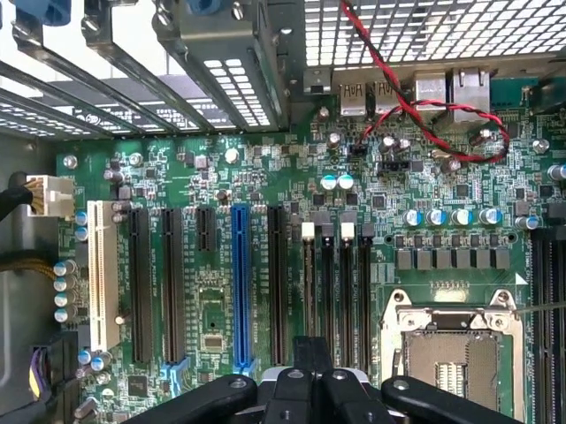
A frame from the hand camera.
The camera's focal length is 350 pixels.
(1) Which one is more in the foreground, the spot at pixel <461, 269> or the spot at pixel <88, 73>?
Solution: the spot at pixel <88, 73>
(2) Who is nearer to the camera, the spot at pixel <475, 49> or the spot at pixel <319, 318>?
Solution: the spot at pixel <475, 49>
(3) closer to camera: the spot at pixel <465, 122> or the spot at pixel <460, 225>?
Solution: the spot at pixel <465, 122>
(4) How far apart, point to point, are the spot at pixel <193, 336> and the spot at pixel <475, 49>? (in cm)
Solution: 20.7 centimeters
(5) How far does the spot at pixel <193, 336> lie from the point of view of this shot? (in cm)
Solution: 20.8 centimeters
